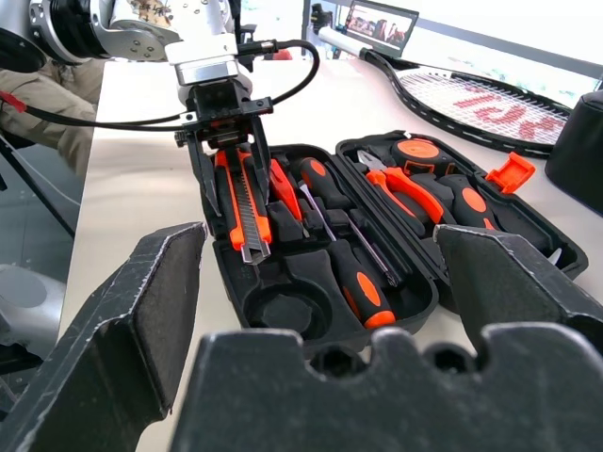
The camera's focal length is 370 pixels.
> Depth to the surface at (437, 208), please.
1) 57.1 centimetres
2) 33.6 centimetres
2
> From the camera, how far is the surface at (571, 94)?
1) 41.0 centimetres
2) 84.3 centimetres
2
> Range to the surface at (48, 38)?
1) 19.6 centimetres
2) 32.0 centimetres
2
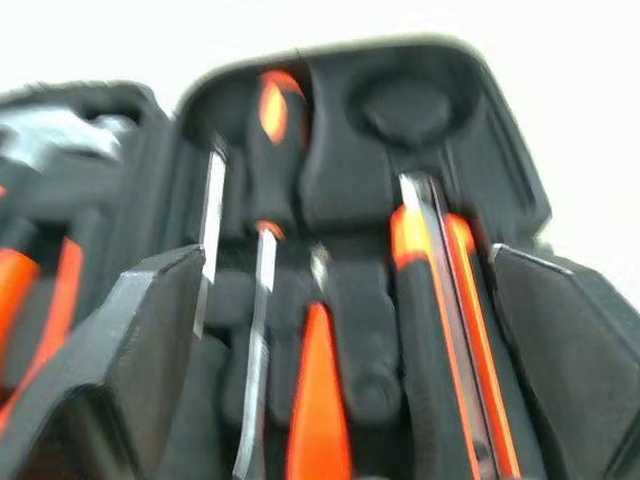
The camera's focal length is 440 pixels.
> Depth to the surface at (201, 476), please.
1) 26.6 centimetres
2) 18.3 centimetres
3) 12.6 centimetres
3
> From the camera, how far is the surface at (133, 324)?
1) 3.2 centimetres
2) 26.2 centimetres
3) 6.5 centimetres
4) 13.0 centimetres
3
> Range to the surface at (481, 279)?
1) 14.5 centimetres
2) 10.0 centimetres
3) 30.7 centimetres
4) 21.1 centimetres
1
